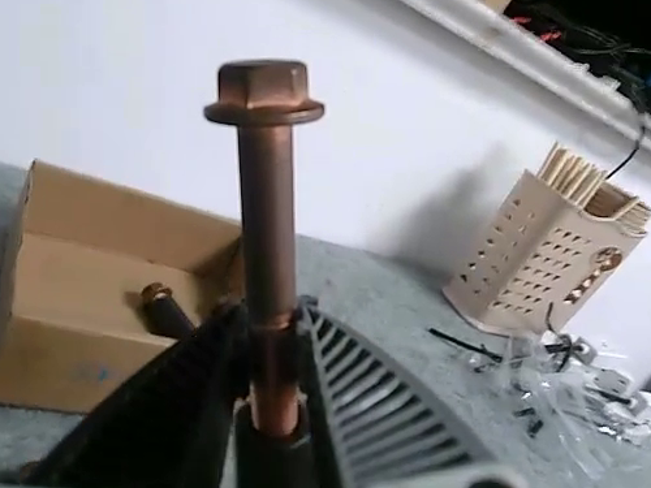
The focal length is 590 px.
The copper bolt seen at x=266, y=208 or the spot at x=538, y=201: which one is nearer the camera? The copper bolt seen at x=266, y=208
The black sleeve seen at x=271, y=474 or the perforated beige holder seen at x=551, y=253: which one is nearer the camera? The black sleeve
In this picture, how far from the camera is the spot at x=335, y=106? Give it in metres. 0.524 metres
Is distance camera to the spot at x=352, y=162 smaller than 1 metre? Yep
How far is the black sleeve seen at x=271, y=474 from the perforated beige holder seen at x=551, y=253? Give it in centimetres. 52.7 centimetres
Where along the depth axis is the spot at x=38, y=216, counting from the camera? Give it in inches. 14.0 inches
